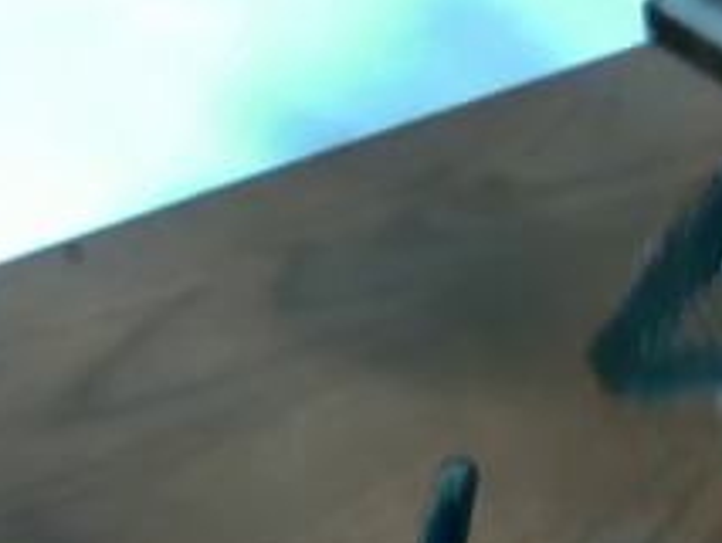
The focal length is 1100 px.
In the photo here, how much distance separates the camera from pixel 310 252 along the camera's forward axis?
2.109 feet

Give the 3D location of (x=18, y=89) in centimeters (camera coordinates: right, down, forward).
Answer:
(-16.2, -8.6, 54.0)

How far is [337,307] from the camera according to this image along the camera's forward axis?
24.29 inches

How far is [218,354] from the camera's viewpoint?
1.917 feet

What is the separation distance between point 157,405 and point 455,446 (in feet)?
0.501

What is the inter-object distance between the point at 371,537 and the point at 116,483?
0.123 meters

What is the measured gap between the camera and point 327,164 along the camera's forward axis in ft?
2.281

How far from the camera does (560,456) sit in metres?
0.567

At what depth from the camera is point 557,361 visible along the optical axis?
2.008 ft

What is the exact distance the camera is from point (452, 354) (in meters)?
0.604

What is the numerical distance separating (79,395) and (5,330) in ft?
0.185

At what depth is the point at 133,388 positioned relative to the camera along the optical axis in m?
0.564

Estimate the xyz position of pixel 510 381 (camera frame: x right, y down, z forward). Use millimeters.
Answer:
(82, 61, 596)

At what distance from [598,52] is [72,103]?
40.9 cm

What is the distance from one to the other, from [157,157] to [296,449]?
187 millimetres

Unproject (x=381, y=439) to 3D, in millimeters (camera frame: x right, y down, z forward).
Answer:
(11, 86, 561)

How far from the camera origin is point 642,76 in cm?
80.8

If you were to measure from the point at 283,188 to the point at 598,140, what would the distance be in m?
0.223
